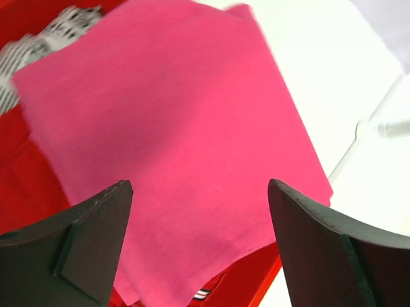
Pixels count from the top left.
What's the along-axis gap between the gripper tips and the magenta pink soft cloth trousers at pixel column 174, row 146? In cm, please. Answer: 8.8 centimeters more.
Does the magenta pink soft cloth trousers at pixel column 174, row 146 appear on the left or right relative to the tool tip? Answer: I'm going with left.
